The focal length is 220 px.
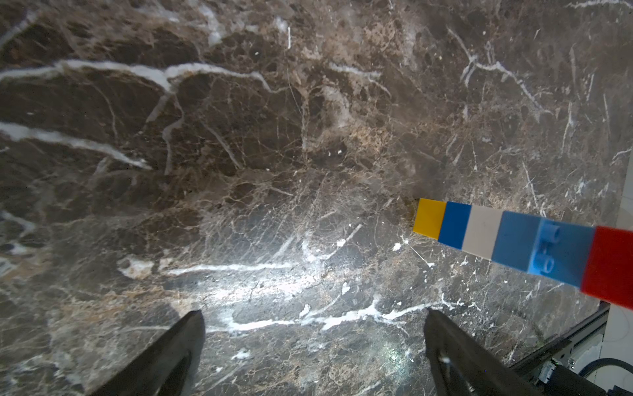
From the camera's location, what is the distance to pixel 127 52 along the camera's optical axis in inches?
4.54

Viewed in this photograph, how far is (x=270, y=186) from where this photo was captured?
155 millimetres

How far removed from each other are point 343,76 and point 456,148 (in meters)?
0.146

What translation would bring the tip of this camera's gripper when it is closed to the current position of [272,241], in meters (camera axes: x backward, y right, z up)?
(-0.066, -0.030, 0.022)

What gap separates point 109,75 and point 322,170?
0.431 ft

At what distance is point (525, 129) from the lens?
278 millimetres

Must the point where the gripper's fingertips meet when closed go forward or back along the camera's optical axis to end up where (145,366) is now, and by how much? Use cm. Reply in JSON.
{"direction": "back", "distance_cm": 3.1}

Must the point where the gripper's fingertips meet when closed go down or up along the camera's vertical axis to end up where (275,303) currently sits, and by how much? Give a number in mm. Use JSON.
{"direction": "down", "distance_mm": 24}

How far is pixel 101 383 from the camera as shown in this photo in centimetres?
12.9

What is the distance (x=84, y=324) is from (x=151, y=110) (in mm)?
117

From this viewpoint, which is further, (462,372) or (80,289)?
(80,289)

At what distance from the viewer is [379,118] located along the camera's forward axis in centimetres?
18.5

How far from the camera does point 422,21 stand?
0.191 meters

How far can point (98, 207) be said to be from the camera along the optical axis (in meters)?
0.118

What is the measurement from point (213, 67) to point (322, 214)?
4.58 inches

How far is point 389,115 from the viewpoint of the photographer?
0.189 meters

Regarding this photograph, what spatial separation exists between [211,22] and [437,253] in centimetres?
26.9

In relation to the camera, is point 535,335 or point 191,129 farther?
point 535,335

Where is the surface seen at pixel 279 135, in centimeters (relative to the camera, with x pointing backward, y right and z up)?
(-15.3, -2.4, 4.1)

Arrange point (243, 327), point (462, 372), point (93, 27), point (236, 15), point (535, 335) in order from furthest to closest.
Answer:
1. point (535, 335)
2. point (243, 327)
3. point (236, 15)
4. point (93, 27)
5. point (462, 372)

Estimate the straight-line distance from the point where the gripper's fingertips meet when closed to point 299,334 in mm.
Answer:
101

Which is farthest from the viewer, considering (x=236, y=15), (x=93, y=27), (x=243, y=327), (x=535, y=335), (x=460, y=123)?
(x=535, y=335)

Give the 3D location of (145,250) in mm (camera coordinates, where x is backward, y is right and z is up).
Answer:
(-130, -99, -28)

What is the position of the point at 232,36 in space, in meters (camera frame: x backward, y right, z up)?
(-0.134, -0.049, 0.092)

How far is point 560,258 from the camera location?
12.4 centimetres

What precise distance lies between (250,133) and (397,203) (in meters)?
0.141

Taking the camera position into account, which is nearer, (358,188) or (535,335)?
(358,188)
